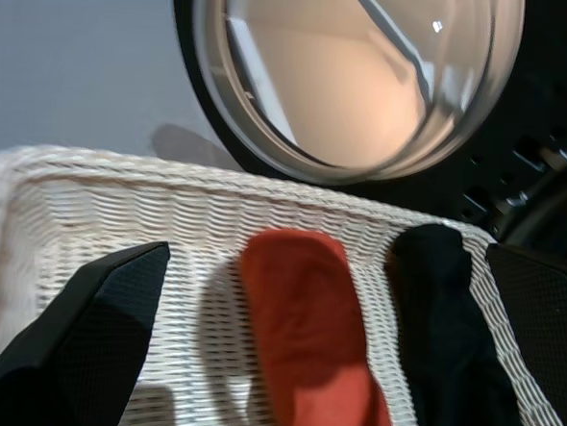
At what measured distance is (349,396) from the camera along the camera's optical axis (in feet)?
0.727

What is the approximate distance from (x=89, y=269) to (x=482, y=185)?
0.356 meters

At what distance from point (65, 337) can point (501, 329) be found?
1.320 feet

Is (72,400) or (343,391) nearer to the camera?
(72,400)

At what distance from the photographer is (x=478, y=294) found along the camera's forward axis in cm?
38.6

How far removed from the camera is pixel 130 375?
0.085 m

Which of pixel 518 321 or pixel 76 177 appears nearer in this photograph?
pixel 518 321

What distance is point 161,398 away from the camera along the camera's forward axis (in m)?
0.213

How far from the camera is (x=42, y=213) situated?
0.211 metres

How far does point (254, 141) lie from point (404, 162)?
0.153 m

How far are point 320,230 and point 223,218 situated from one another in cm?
8.3

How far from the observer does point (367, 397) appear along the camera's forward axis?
0.744 feet

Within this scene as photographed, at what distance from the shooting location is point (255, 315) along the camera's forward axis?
0.244 meters

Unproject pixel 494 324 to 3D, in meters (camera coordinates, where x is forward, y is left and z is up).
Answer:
(0.370, -0.210, -0.111)

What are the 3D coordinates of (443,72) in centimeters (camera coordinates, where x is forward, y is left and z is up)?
(30.7, -13.1, 11.5)

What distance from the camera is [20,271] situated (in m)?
0.202

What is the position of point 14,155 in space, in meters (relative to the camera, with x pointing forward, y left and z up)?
(0.191, 0.136, 0.029)

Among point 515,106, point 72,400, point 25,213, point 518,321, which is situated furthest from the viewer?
point 515,106

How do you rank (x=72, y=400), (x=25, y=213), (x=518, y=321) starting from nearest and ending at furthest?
(x=72, y=400), (x=518, y=321), (x=25, y=213)

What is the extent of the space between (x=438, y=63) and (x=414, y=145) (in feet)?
0.244

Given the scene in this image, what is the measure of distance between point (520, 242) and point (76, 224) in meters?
0.397

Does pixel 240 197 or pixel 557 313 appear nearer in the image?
pixel 557 313

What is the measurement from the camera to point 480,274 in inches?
15.35
